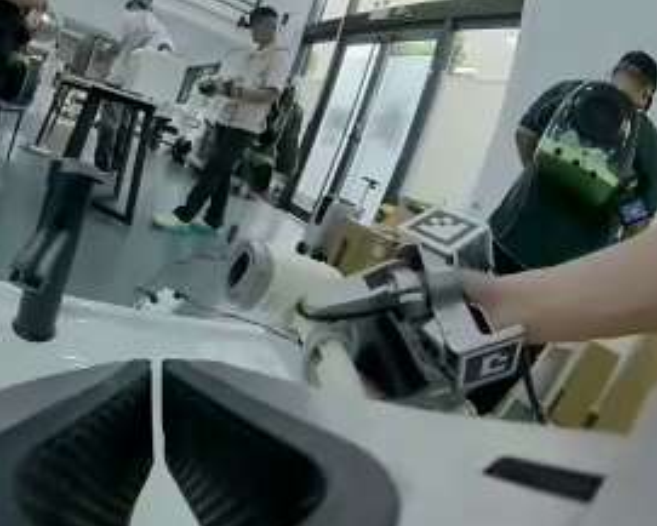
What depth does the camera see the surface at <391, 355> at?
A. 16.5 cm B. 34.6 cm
B.
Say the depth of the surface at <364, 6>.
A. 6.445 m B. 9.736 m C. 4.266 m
C.
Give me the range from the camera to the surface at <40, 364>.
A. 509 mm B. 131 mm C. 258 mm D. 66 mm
C.
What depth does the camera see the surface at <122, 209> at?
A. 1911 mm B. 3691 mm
A.
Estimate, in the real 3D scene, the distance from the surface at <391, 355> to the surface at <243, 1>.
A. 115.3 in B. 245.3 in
B.
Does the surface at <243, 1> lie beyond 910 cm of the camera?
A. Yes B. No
B.
